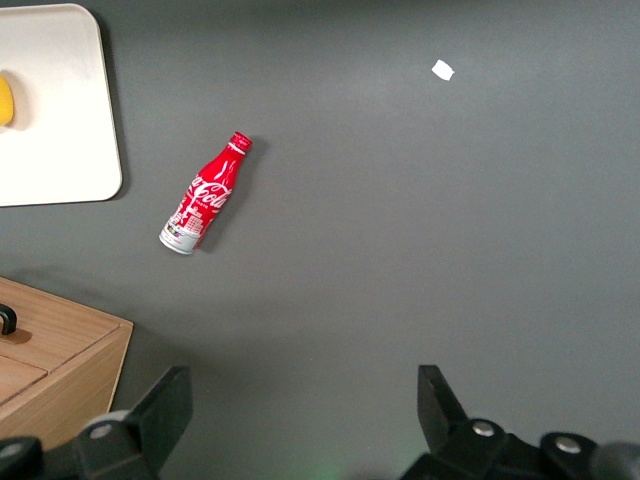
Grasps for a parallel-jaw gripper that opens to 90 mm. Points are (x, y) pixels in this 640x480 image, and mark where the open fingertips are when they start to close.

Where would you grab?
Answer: [[191, 178], [231, 206]]

